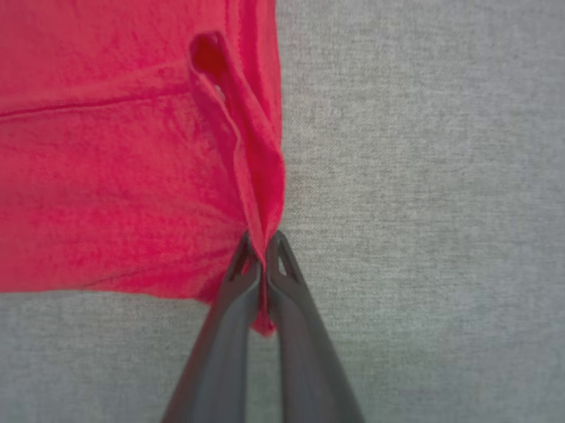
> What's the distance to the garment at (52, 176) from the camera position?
Roughly 0.092 meters from the viewpoint.
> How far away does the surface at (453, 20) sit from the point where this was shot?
That's 0.114 meters.
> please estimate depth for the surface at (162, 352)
Close to 0.102 meters.
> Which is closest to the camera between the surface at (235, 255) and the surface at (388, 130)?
I'd say the surface at (235, 255).
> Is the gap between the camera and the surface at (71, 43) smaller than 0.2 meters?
Yep
